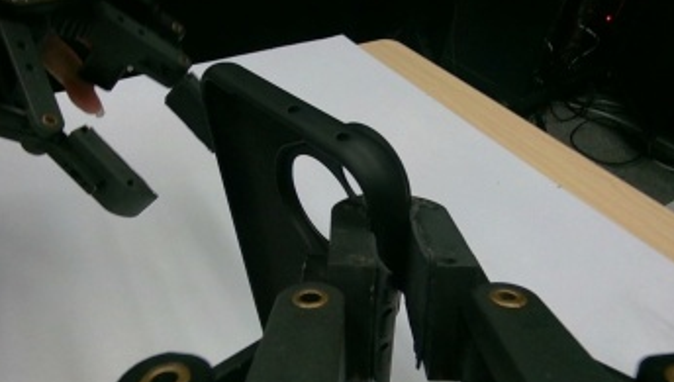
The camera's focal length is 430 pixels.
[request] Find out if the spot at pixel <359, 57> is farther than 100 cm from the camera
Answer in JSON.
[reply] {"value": false}
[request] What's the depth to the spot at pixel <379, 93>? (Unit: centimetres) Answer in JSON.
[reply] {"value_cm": 53.4}
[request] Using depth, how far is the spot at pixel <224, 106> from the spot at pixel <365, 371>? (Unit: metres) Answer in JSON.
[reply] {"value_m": 0.078}
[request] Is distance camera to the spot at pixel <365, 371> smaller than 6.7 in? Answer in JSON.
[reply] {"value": true}
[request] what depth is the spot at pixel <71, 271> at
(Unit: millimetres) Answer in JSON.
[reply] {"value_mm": 320}
